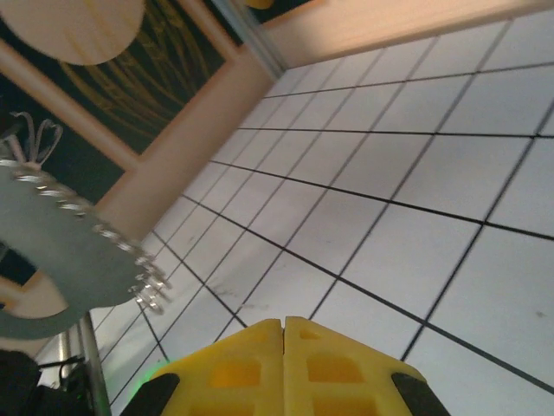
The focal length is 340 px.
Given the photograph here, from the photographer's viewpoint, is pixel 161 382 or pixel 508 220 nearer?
pixel 161 382

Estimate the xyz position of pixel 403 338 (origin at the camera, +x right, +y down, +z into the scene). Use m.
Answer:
(0.102, 0.101, 0.272)

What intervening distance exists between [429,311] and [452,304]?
1.8 cm

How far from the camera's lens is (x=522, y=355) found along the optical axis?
21.9 cm

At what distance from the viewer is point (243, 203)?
567mm

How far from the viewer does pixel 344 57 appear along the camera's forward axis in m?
0.68

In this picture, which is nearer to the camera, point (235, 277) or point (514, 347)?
point (514, 347)

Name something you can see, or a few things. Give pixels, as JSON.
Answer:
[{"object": "keyring", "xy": [70, 251]}]

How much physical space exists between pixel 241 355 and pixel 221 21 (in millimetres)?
870

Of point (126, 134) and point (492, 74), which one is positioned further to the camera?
point (126, 134)

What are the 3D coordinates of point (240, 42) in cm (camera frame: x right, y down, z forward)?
(-8.9, -40.9, 82.6)

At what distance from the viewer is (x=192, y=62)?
0.78 meters

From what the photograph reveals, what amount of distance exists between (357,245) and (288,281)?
0.292ft

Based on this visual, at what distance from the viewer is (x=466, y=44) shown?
456 millimetres

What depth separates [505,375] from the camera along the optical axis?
0.715ft

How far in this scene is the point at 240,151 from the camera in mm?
711

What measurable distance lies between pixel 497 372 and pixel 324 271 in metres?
0.18

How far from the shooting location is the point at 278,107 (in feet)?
2.38
